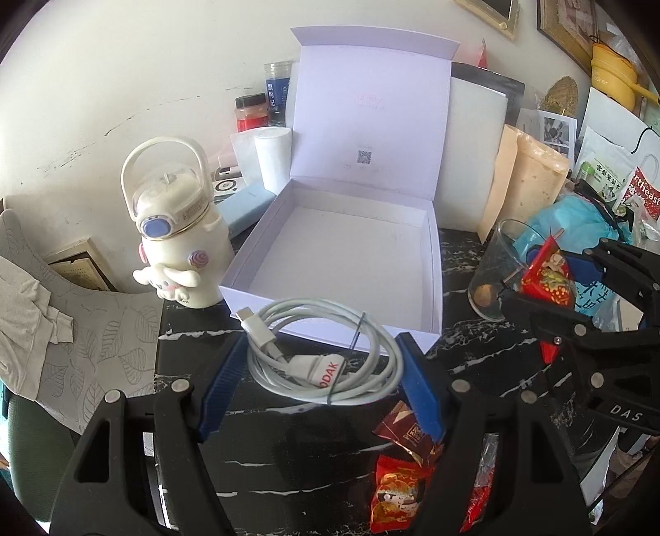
From the camera's viewpoint, the closer of the open white box at (346,256) and the black marble table at (288,454) is the black marble table.
From the camera's viewpoint, the farther of the tan pouch at (531,185) and the white cartoon bottle at (177,247) is the tan pouch.
In camera coordinates, pixel (358,283) has a depth of twelve inches.
Judging by eye, pixel (126,287) is twenty-eight inches from the camera.
Pixel (376,425) is at a depth of eight inches.
As the crow flies, the tan pouch at (531,185) to the open white box at (346,256) is thirteen inches.
Pixel (250,457) sits seven inches from the camera.
From the lens, pixel (283,183) is about fifteen inches away.
